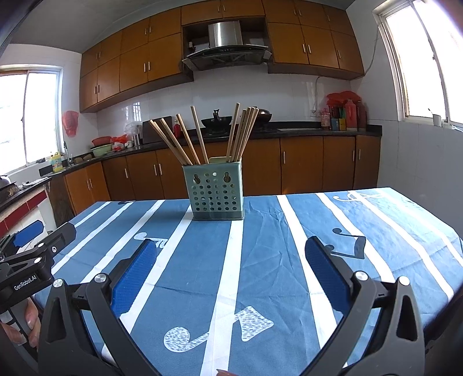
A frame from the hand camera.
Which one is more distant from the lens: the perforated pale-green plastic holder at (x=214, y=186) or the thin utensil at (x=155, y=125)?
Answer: The perforated pale-green plastic holder
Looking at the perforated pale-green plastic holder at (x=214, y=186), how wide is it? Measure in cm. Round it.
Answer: 13 centimeters
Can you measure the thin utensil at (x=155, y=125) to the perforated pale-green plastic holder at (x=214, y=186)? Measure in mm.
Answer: 187 millimeters
